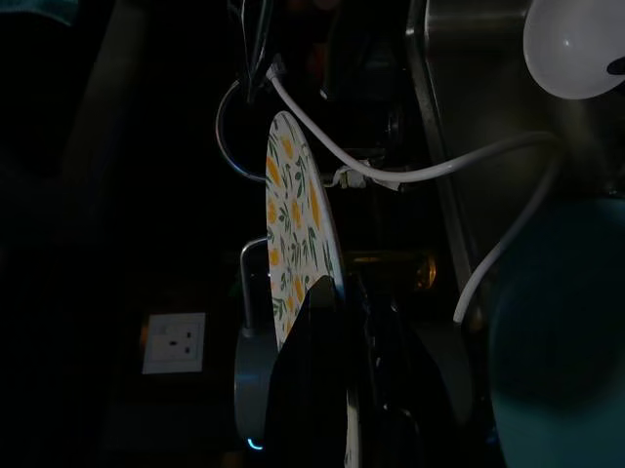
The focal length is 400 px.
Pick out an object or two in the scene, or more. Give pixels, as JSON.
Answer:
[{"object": "plate", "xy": [292, 234]}]

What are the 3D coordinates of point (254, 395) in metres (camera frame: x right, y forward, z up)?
(-0.058, 0.380, -0.156)

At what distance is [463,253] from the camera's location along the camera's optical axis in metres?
0.478

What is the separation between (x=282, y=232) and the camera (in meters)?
0.225

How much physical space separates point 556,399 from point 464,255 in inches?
9.48

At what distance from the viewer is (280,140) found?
0.596ft

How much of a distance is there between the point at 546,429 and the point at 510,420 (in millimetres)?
36

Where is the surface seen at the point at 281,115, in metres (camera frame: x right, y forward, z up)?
(-0.014, 0.166, 0.049)

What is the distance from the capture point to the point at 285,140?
0.558 feet

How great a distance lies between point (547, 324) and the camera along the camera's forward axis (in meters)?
0.258

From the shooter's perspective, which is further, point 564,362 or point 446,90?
point 446,90

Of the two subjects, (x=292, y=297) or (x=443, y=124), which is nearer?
(x=292, y=297)

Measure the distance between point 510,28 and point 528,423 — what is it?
552 mm

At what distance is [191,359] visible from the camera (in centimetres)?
53.1

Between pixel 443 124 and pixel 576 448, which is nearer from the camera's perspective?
pixel 576 448

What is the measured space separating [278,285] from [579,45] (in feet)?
1.569

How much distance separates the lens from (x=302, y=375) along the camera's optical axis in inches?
2.85

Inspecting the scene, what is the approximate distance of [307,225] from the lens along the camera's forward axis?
0.517 feet
